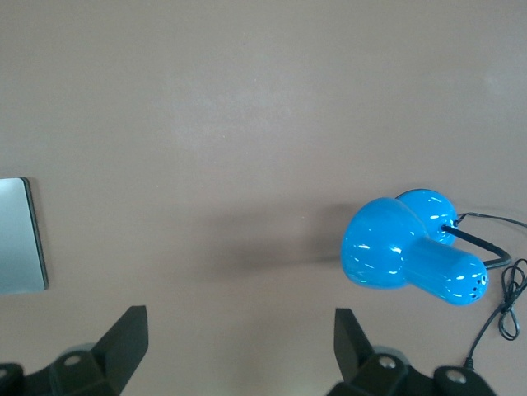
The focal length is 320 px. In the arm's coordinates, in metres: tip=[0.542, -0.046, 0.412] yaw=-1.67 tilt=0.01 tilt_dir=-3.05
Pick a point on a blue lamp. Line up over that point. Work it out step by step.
Blue lamp: at (399, 238)
Spot straight below the gripper: (256, 203)
Error right in the image ≈ 0.157 m
Error up in the image ≈ -0.006 m
Image right, in the arm's axes = (cos(yaw), sin(yaw)) = (cos(-1.67), sin(-1.67)) = (-0.099, -0.995)
Image up, in the arm's axes = (-sin(yaw), cos(yaw)) = (0.995, -0.099)
Move = error right × image right + error up × image up = 0.157 × (-0.099, -0.995) + (-0.006) × (0.995, -0.099) = (-0.022, -0.156) m
New position = tip + move = (0.542, -0.046) + (-0.022, -0.156) = (0.520, -0.202) m
Length of the move = √((-0.022)² + (-0.156)²) = 0.158 m
Lined up to begin with (within 0.02 m)? 0.158 ≥ 0.02, so no
